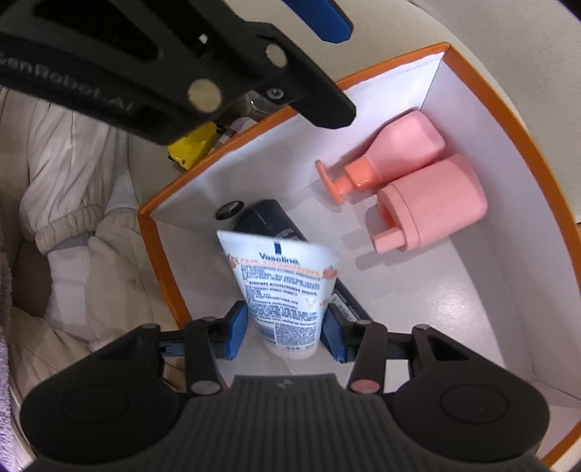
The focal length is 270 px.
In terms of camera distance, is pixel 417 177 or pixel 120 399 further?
pixel 417 177

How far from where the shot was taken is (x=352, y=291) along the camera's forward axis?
224 millimetres

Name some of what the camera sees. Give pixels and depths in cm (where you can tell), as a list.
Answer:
- white Vaseline tube (287, 287)
- dark blue can (268, 223)
- orange-rimmed white box (472, 78): 11.3 cm

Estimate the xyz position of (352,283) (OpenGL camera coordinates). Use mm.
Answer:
(48, -30, -224)

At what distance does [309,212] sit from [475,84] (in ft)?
0.562

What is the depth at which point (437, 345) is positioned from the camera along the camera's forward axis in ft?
0.255

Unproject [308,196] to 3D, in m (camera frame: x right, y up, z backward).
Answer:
(0.011, 0.046, -0.239)

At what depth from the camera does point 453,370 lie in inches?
2.25

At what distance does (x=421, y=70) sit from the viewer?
13.0 centimetres

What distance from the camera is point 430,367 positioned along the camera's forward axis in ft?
0.199

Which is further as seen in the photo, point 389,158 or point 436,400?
point 389,158

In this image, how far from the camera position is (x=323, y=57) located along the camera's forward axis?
27.6cm

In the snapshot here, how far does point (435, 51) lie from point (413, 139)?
2.86 inches

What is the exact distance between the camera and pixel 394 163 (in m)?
0.187

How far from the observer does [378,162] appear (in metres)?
0.191

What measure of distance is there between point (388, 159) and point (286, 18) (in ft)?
1.001

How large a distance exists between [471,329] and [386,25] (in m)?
0.405

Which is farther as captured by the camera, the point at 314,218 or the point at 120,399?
the point at 314,218
